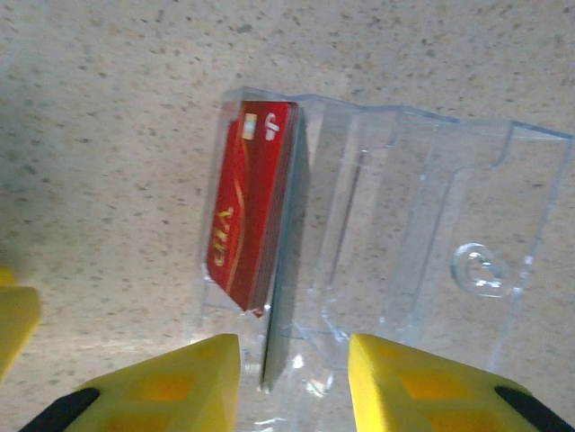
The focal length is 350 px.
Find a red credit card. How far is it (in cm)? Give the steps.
Position in the image: (243, 247)
Edge pixels: (233, 299), (267, 101)
Apparent size = sqrt((267 - 233)^2 + (299 - 101)^2) = 201 px
Physical size: about 8.5 cm
Distance = focal length * physical size / apparent size = 350 * 8.5 / 201 = 14.8 cm
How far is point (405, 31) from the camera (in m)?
0.19
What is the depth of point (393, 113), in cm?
19.5
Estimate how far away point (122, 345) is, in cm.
19.2
